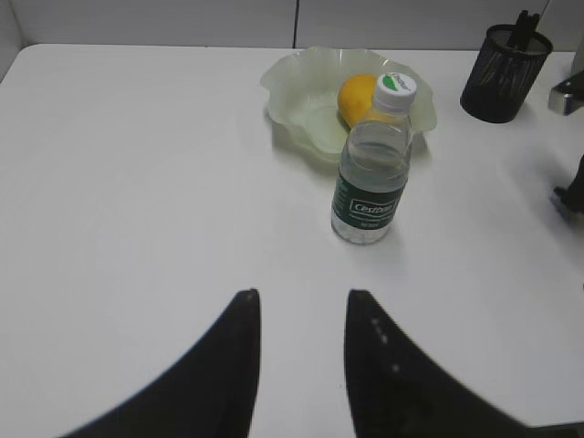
What's the depth of the point at [90, 334] in this frame?
Answer:
The depth is 14.3 inches.
Taking the point at [213, 257] as the closer one, how much farther is the point at [516, 151]?
Answer:
It's 5.8 inches farther away.
Which is nearer to the camera, would you say: the point at [165, 109] or the point at [180, 242]?
Answer:
That's the point at [180, 242].
Range to the point at [103, 297]?
Answer:
About 15.2 inches.
From this vantage point, how far off is the point at [137, 358]?
Answer:
Roughly 13.9 inches.
How far do you reckon the point at [90, 334] is from the point at [516, 151]?
Answer:
The distance is about 20.4 inches.
Q: distance between the point at [213, 257] and the point at [137, 358]?
Answer:
That's roughly 4.3 inches.
